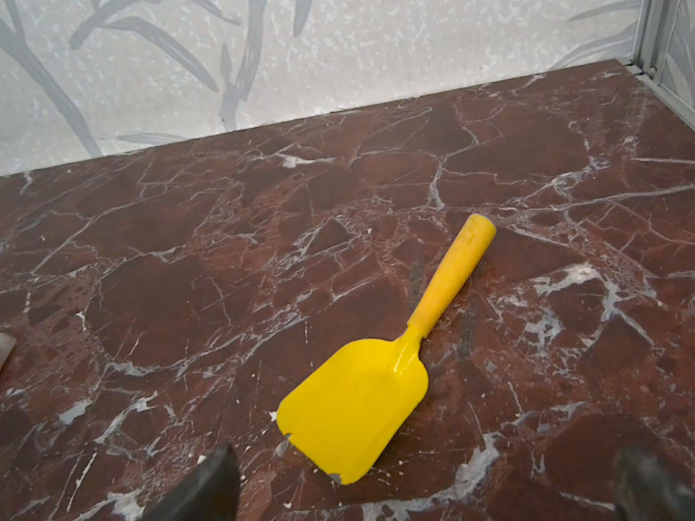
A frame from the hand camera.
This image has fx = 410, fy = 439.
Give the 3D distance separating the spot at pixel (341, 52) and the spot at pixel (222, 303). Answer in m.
Taking depth into account, the spot at pixel (341, 52) and the spot at pixel (222, 303) are 0.356m apart.
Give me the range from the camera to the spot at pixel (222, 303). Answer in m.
In this image, the depth of the spot at pixel (222, 303) is roughly 0.378m.
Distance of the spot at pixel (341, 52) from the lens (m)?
Measured from the camera, the spot at pixel (341, 52) is 0.551m away.
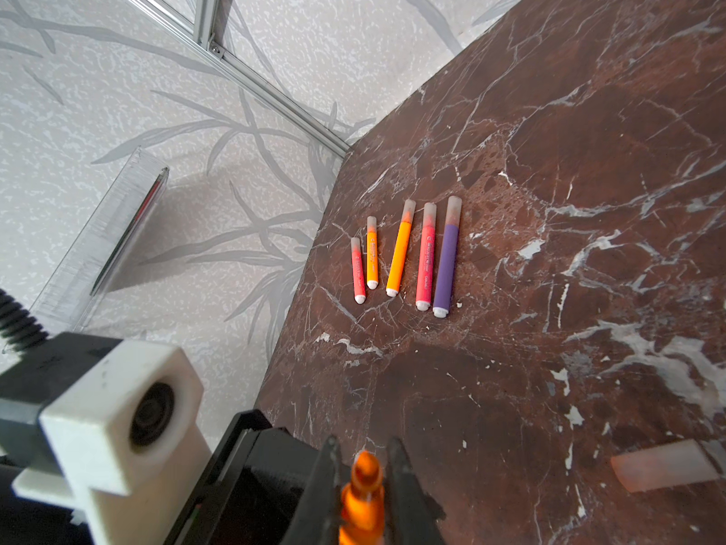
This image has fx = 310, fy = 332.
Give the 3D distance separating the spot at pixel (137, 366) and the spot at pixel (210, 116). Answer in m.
Taking depth into account, the spot at pixel (137, 366) and the spot at pixel (210, 116) are 0.764m apart.
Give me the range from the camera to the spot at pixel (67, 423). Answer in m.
In this image, the depth of the spot at pixel (67, 423) is roughly 0.072m.
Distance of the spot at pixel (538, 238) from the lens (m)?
Measured from the camera, the spot at pixel (538, 238) is 0.260m away.
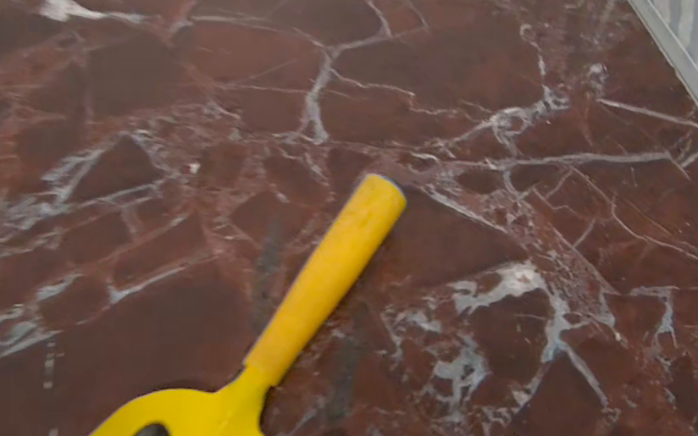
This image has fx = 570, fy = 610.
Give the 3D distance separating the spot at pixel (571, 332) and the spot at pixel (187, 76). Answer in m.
Taking depth into account, the spot at pixel (571, 332) and the spot at pixel (187, 76) are 0.270m apart.
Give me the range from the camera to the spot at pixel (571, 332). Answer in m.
In this image, the depth of the spot at pixel (571, 332) is roughly 0.284m.
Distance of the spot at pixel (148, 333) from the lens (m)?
Measured from the camera, the spot at pixel (148, 333) is 0.287m away.
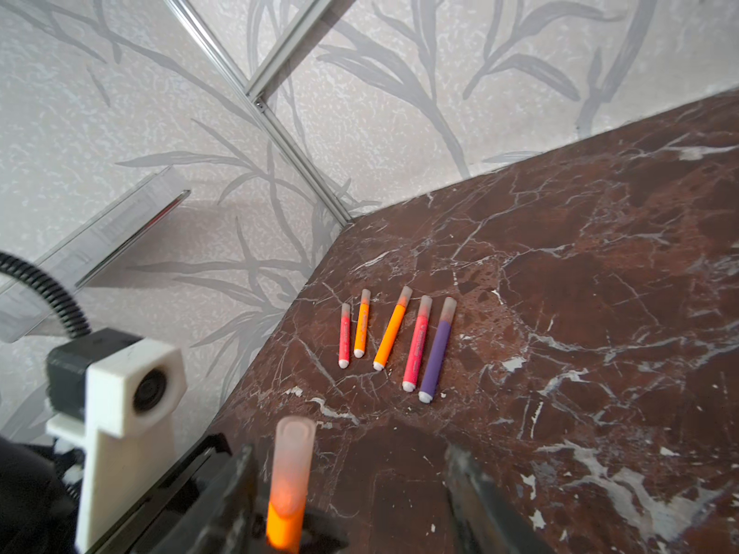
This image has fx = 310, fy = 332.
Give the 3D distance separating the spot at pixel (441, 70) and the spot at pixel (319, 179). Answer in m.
Taking depth into account, the spot at pixel (441, 70) and the spot at pixel (319, 179) are 0.428m apart.
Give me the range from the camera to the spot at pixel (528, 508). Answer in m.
In this image, the depth of the spot at pixel (528, 508) is roughly 0.241m.
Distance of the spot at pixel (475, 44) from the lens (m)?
Measured from the camera, the spot at pixel (475, 44) is 0.505m away.
